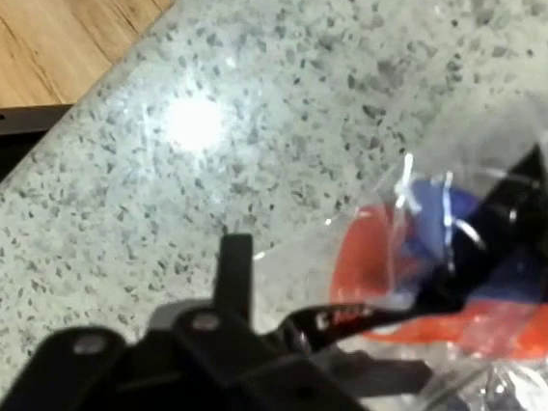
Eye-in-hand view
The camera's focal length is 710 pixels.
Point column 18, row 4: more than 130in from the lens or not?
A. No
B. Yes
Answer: A
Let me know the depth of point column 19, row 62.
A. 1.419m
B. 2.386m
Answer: A
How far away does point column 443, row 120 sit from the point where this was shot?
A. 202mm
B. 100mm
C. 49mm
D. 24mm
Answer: A
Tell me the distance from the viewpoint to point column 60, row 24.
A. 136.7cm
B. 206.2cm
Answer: A
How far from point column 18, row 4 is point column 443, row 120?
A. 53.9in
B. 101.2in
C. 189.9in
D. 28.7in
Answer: A
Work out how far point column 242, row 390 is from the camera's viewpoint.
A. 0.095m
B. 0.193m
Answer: A
